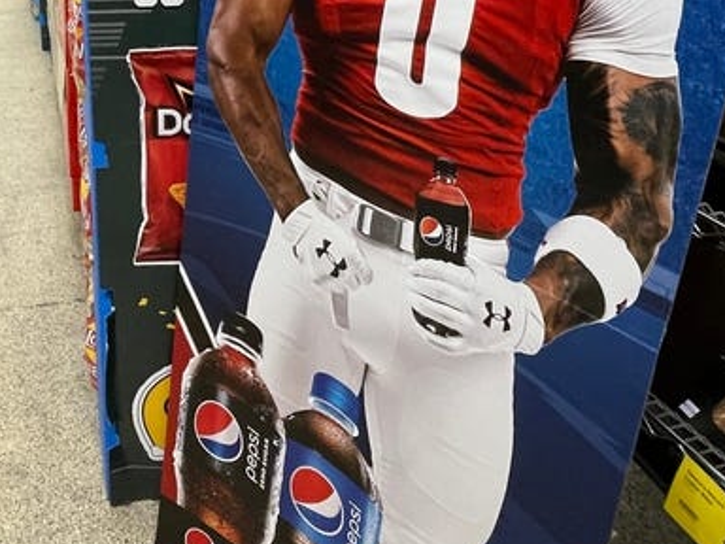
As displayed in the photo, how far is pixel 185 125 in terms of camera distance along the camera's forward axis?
1.57 metres

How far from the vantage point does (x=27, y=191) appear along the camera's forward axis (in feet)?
10.3

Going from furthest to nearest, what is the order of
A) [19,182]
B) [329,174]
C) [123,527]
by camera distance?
[19,182] > [123,527] > [329,174]

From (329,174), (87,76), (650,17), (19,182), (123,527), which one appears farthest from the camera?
(19,182)

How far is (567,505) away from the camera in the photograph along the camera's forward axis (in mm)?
1179

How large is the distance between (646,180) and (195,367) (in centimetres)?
80

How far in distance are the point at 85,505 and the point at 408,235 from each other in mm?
1167

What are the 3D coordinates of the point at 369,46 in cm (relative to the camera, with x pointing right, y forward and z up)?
(0, 108, 27)

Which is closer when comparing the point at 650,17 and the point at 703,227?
the point at 650,17

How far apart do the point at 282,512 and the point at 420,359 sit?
45 centimetres

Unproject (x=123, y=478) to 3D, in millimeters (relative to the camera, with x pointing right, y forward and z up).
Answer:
(-521, 1909, -442)

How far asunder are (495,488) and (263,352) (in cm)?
38

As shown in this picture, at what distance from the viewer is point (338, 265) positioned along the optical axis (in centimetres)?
123

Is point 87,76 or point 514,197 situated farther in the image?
point 87,76

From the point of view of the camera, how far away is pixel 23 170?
328cm

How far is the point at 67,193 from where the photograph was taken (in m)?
3.13

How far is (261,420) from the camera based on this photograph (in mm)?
1455

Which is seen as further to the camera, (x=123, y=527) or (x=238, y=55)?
(x=123, y=527)

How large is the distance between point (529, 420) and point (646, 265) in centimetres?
25

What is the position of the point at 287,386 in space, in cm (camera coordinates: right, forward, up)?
(-13, 140, -17)

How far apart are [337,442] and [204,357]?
10.5 inches

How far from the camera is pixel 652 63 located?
0.97 metres

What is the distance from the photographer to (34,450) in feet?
6.70
